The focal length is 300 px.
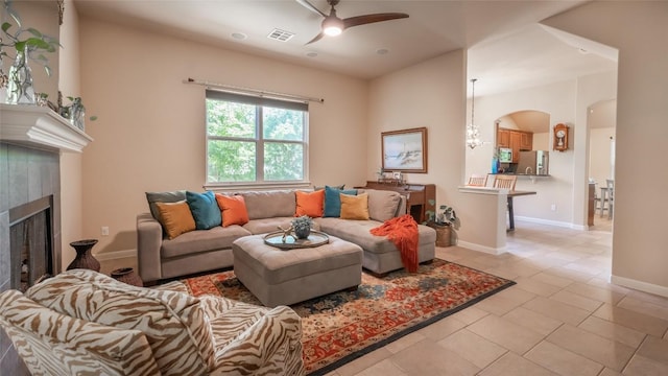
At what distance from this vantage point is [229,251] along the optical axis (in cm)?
333

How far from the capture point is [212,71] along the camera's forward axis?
4.33 metres

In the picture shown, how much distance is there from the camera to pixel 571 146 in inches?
229

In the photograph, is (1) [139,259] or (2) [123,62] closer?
(1) [139,259]

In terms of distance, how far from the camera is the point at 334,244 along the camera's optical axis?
2793mm

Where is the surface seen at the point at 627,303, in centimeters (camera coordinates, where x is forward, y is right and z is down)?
(259, 251, 98)

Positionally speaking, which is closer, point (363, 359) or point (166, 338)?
point (166, 338)

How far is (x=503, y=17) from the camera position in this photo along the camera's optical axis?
11.2ft

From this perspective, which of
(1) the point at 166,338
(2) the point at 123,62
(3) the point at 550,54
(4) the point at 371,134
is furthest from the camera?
(4) the point at 371,134

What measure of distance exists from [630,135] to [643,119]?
157 millimetres

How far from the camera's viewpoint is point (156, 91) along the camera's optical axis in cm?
396

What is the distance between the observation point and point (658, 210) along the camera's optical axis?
2.74 metres

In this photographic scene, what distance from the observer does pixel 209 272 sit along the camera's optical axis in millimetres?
3312

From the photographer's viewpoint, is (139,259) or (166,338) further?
(139,259)

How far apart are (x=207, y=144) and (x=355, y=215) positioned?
7.77 feet

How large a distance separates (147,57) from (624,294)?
5.81m

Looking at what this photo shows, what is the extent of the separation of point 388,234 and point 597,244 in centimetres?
359

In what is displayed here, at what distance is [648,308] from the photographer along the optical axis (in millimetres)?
2490

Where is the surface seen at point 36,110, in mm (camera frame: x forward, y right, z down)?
(1252, -1232, -321)

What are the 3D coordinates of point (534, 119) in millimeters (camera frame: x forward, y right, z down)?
(7484, 4966, -1690)

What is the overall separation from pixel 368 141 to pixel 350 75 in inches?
50.8

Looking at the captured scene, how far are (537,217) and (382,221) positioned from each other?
14.4ft

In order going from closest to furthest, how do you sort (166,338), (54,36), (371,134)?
(166,338), (54,36), (371,134)
